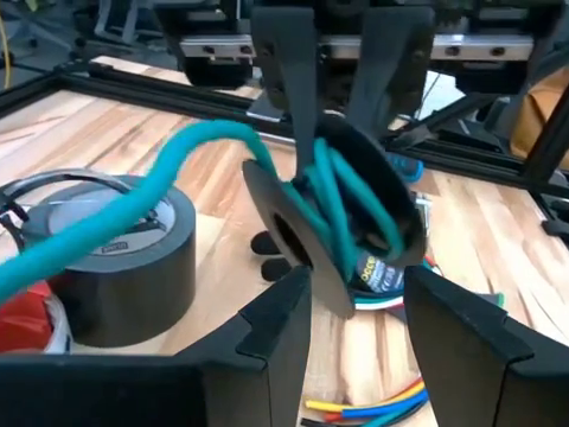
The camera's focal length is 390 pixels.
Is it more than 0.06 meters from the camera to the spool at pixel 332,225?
Yes
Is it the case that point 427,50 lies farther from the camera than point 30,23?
No
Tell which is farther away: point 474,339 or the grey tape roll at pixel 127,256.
The grey tape roll at pixel 127,256
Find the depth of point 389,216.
0.123 meters
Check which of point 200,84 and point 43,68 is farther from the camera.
Point 43,68
